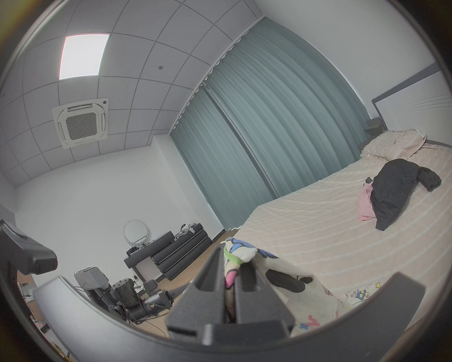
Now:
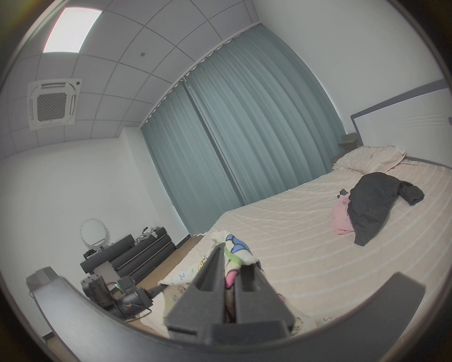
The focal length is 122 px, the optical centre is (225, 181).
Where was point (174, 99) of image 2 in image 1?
[198, 104]
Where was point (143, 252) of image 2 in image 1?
[181, 246]
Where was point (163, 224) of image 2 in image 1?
[199, 220]
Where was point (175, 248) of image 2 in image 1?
[211, 242]
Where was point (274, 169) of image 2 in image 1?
[303, 161]
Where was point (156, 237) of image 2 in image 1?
[194, 232]
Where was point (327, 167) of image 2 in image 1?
[355, 155]
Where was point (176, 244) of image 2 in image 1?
[212, 238]
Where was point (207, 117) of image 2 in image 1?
[232, 118]
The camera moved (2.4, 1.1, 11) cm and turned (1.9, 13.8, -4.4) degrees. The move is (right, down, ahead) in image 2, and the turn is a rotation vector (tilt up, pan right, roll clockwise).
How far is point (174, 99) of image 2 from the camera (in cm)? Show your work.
In image 1: (198, 104)
Lens distortion: too large to triangulate
Depth ≈ 196.5 cm
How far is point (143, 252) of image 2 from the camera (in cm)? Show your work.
In image 1: (181, 246)
Lens distortion: too large to triangulate
Depth ≈ 166.6 cm
